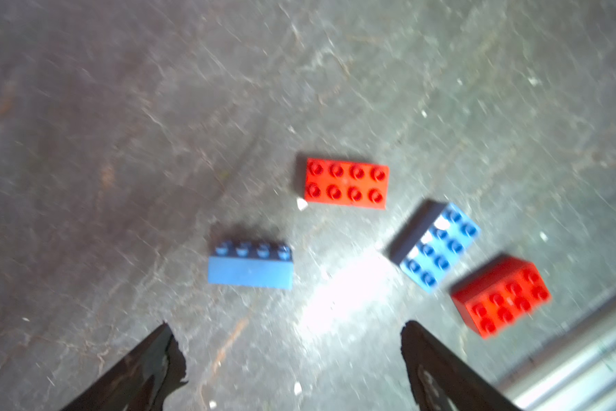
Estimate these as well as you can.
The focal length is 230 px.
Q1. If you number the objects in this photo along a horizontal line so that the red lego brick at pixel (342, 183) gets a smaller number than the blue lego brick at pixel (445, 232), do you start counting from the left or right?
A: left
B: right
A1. A: left

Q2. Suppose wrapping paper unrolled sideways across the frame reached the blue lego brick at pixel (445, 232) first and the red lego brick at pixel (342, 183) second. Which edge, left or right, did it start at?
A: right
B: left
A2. A: right

